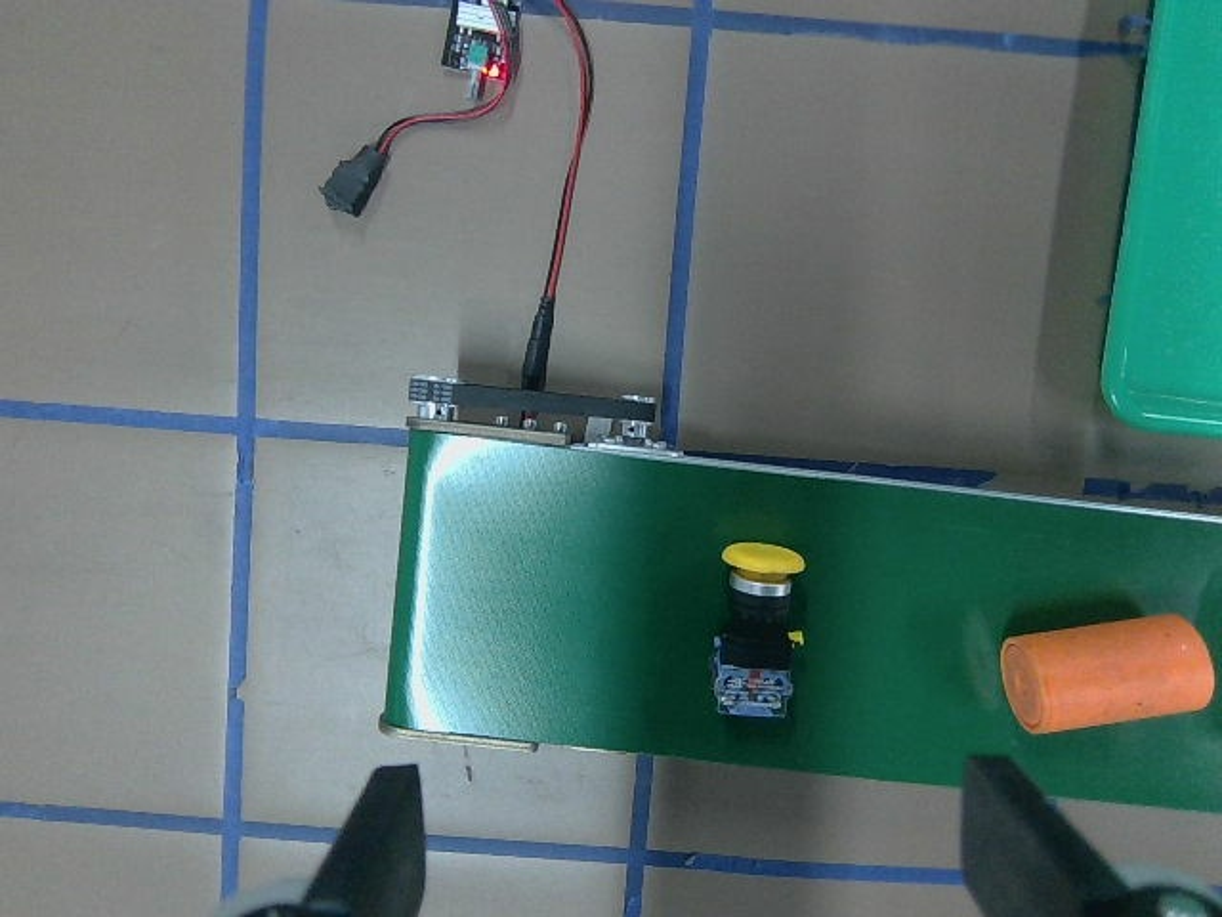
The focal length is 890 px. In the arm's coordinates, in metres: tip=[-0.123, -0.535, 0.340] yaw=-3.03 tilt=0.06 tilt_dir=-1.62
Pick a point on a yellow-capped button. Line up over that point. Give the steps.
Yellow-capped button: pixel (757, 562)
Where the gripper would land: (641, 549)
Error right in the picture ≈ 0.056 m
Error up in the picture ≈ -0.006 m
Picture right, in the arm's axes = (cos(yaw), sin(yaw)) = (cos(-3.03), sin(-3.03)) = (-0.994, -0.111)
Picture up, in the arm's axes = (-sin(yaw), cos(yaw)) = (0.111, -0.994)
Move = error right × picture right + error up × picture up = 0.056 × (-0.994, -0.111) + (-0.006) × (0.111, -0.994) = (-0.056, 0.000) m
Target = tip + move = (-0.123, -0.535) + (-0.056, 0.000) = (-0.179, -0.535) m
Length of the move = √((-0.056)² + 0.000²) = 0.056 m
Already lined up (within 0.02 m)? 0.056 ≥ 0.02, so no
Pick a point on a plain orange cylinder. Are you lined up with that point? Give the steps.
Plain orange cylinder: pixel (1142, 667)
Where the gripper would land: (641, 549)
Error right in the picture ≈ 0.234 m
Error up in the picture ≈ -0.058 m
Picture right, in the arm's axes = (cos(yaw), sin(yaw)) = (cos(-3.03), sin(-3.03)) = (-0.994, -0.111)
Picture up, in the arm's axes = (-sin(yaw), cos(yaw)) = (0.111, -0.994)
Move = error right × picture right + error up × picture up = 0.234 × (-0.994, -0.111) + (-0.058) × (0.111, -0.994) = (-0.239, 0.032) m
Target = tip + move = (-0.123, -0.535) + (-0.239, 0.032) = (-0.362, -0.503) m
Length of the move = √((-0.239)² + 0.032²) = 0.241 m
Lined up (within 0.02 m)? 0.241 ≥ 0.02, so no
